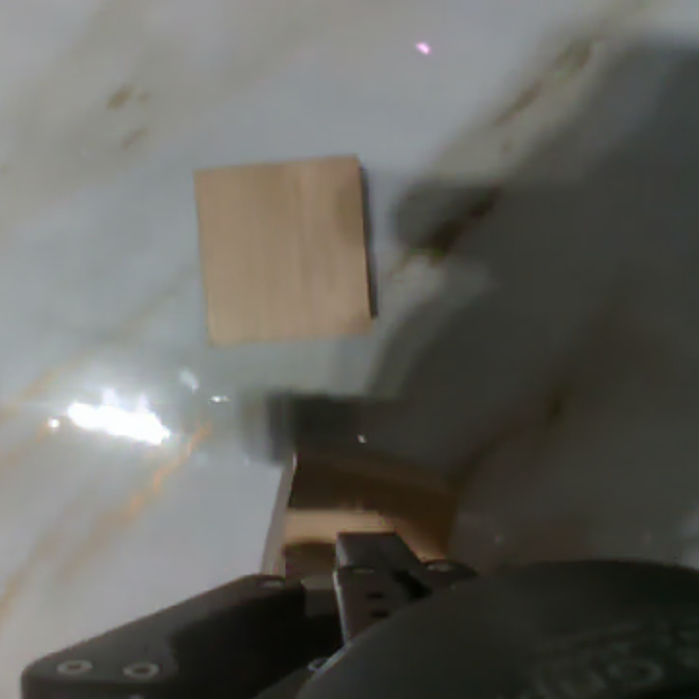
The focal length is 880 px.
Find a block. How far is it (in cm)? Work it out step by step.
Pixel: (282, 233)
Opposite edges: (276, 164), (291, 338)
Apparent size = √((291 − 276)² + (338 − 164)²) = 175 px
Physical size ≈ 6.1 cm
Depth = focal length × physical size ÷ apparent size = 880 × 6.1 ÷ 175 = 30.7 cm
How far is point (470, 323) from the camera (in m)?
0.364
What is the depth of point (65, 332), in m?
0.367
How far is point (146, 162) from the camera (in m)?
0.366
